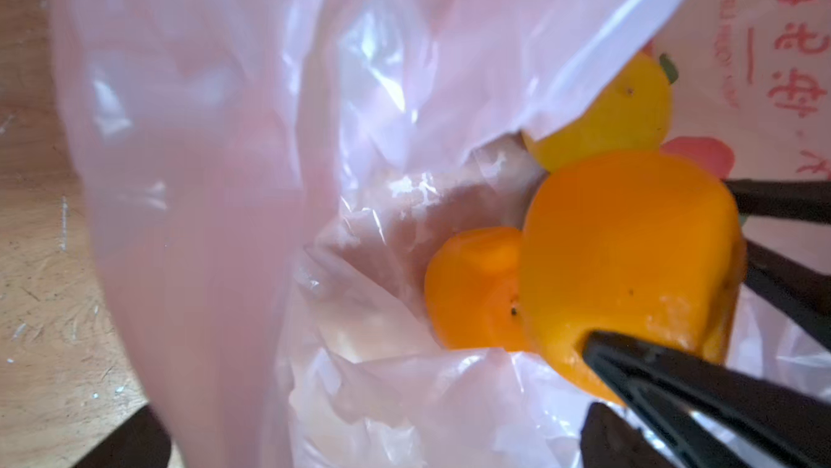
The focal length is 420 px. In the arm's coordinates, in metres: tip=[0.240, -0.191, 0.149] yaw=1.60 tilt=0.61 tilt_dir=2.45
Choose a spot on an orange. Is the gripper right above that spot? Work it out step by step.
Orange: at (632, 262)
Spot straight below the gripper: (260, 290)
Gap right in the image ≈ 0.089 m
Gap up in the image ≈ 0.028 m
Image right, in the arm's axes = (cos(yaw), sin(yaw)) = (cos(1.60), sin(1.60)) = (-0.029, 1.000)
Image up, in the arm's axes = (-sin(yaw), cos(yaw)) = (-1.000, -0.029)
Move = gap right * image right + gap up * image up = 0.089 * (-0.029, 1.000) + 0.028 * (-1.000, -0.029) = (-0.031, 0.088) m
Target = tip + move = (0.240, -0.191) + (-0.031, 0.088) = (0.209, -0.103) m
Length of the move = sqrt((-0.031)^2 + 0.088^2) = 0.093 m
Lined up (within 0.02 m)? 0.093 >= 0.02, so no
